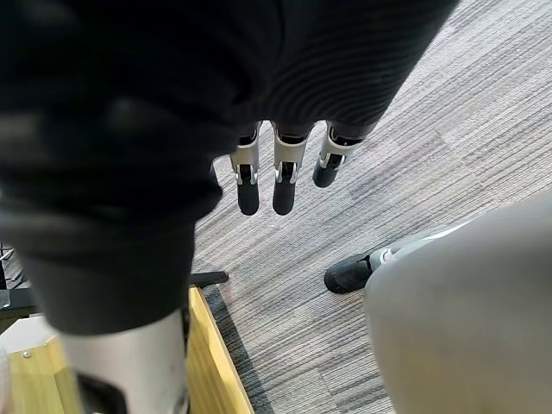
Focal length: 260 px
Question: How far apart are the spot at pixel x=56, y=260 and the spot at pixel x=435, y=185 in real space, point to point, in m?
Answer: 0.556 m.

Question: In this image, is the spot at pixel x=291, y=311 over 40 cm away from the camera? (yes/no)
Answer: Yes.

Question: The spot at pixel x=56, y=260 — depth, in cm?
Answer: 4.3 cm.

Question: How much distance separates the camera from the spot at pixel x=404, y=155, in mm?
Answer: 500 mm.

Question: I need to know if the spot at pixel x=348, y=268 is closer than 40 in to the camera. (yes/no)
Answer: Yes.

